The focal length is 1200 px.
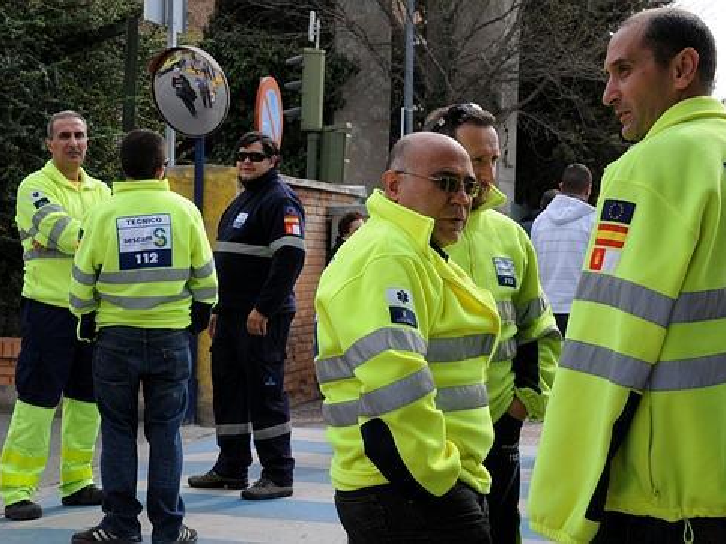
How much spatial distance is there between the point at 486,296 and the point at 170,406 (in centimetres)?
283

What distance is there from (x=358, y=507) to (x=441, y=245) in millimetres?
824

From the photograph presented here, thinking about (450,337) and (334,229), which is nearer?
(450,337)

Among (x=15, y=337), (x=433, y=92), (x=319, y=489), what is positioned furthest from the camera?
(x=433, y=92)

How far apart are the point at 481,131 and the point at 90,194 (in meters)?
3.62

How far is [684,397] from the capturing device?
2550 mm

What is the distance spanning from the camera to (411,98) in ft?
75.1

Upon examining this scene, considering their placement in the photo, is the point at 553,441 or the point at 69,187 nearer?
the point at 553,441

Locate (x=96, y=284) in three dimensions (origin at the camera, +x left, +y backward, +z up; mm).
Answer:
(1335, -6077, -64)

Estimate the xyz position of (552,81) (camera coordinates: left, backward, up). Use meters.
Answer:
(-4.34, -27.37, 4.36)

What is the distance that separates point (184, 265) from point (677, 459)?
13.1ft

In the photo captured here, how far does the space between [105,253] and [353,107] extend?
2315cm

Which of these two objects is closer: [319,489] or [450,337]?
[450,337]

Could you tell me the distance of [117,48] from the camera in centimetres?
1307

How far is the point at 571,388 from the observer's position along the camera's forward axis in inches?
102

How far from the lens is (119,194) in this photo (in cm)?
614

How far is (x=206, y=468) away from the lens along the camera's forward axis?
332 inches

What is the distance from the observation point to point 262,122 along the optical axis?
11944mm

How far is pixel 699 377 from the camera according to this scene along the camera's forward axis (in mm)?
2551

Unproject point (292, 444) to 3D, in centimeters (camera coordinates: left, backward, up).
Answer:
(56, -954, -136)

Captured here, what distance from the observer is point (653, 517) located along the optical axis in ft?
8.59

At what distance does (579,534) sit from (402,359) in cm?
76

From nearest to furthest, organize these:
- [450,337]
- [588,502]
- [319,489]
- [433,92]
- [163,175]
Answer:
[588,502] → [450,337] → [163,175] → [319,489] → [433,92]
